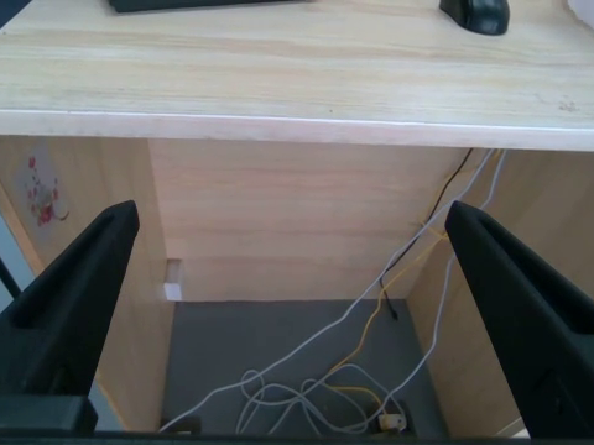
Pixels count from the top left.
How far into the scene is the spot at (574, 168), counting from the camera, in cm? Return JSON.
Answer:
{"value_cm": 75.6}
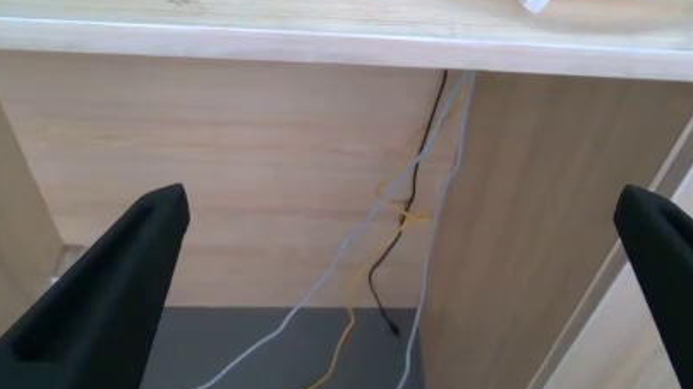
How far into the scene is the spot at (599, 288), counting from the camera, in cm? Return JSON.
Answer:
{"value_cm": 48.7}
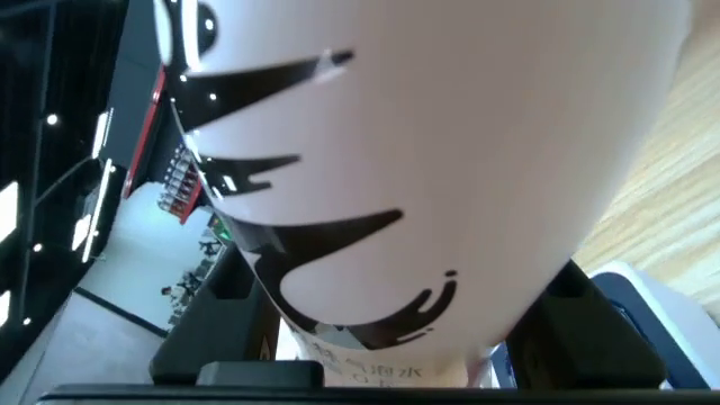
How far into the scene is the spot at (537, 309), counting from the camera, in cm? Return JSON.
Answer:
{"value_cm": 7.9}
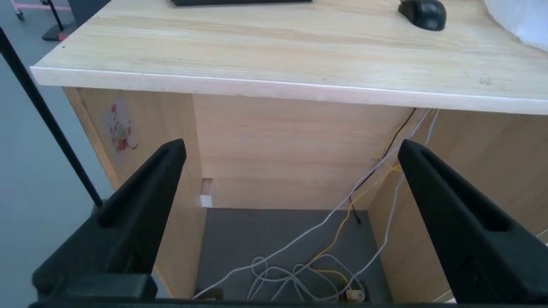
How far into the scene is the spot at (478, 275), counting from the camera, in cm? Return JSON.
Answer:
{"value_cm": 8.4}
